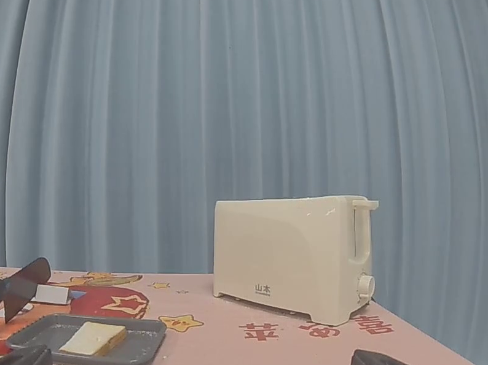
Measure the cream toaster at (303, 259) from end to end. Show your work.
Actual size: about 23.4 cm
Opposite edges: (214, 257), (371, 261)
Size in pixels = sqrt((371 - 214)^2 + (261 - 257)^2) = 157 px
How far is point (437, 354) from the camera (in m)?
0.259
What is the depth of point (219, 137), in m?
1.194
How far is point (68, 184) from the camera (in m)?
1.238
